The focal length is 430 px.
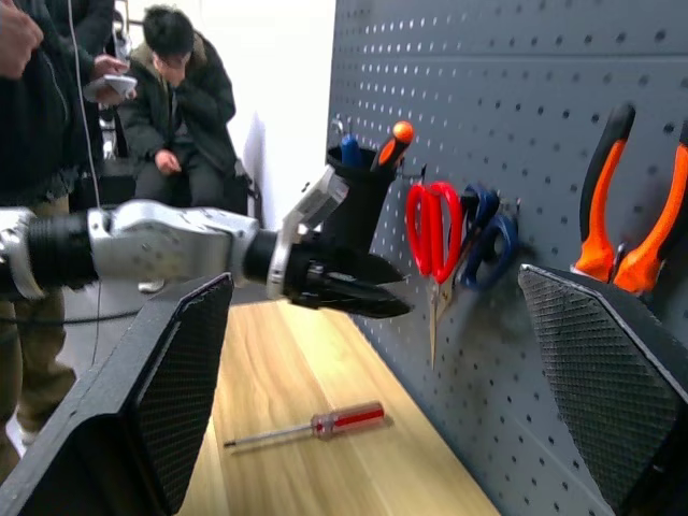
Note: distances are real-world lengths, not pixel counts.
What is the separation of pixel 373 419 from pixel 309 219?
257 millimetres

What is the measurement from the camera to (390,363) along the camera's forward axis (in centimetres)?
60.3

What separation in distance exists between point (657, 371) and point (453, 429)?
17.95 inches

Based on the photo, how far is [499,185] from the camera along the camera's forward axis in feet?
1.197

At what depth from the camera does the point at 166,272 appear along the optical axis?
33.1 centimetres

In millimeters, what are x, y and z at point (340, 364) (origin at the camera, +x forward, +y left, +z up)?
(574, -2, -149)

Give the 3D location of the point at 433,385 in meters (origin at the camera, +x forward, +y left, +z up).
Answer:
(0.505, -0.114, -0.156)

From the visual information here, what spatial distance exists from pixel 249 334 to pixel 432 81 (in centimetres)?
42.0

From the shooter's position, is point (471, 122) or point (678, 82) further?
point (471, 122)

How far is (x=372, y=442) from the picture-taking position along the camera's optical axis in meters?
0.455

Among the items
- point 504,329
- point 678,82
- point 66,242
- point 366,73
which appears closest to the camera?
point 678,82

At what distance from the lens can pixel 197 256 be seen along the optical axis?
0.332m

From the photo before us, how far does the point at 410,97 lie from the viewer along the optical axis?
1.577 feet

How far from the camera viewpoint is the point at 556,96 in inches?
11.88

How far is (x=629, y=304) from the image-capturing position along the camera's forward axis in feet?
0.246

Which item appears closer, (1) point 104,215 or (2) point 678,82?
(2) point 678,82

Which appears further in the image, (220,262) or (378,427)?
(378,427)

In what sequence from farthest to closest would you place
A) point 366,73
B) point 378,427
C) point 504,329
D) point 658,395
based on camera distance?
point 366,73 → point 378,427 → point 504,329 → point 658,395

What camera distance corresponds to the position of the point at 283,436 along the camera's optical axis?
454 millimetres

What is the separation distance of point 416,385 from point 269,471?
8.51 inches

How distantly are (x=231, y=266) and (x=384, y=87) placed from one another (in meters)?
0.325

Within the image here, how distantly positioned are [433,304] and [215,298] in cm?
41.1

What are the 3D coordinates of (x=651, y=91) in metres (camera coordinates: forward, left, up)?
(0.240, -0.180, 0.094)
